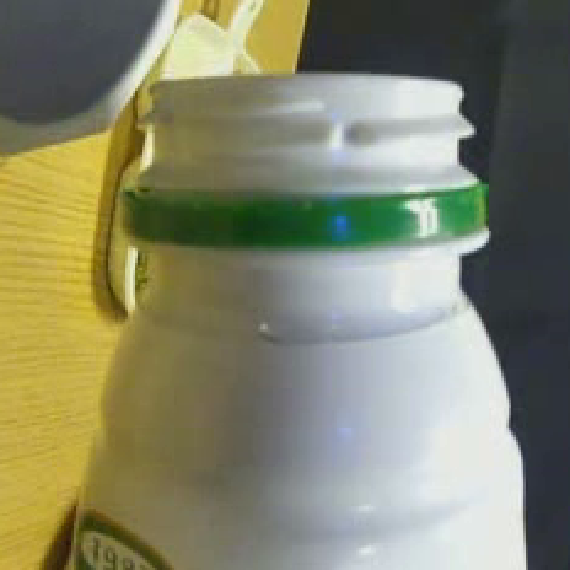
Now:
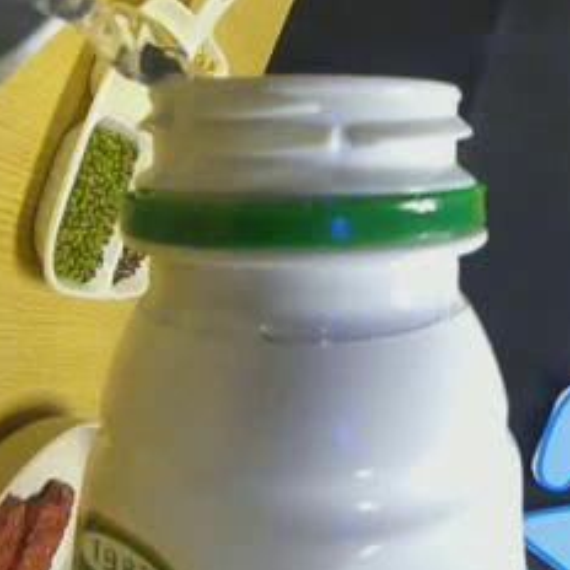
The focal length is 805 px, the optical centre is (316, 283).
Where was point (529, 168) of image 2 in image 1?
[564, 129]
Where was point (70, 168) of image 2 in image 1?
hidden
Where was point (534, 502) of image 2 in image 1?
out of view
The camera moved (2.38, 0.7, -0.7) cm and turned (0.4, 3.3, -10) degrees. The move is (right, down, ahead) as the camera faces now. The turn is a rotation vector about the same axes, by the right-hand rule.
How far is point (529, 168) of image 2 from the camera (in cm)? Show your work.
Match in image 1: (564, 129)
Lens distortion: too large to triangulate
Depth ≈ 77.1 cm
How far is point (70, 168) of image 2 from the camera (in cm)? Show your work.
Match in image 1: hidden, so can't triangulate
Depth ≈ 41.1 cm
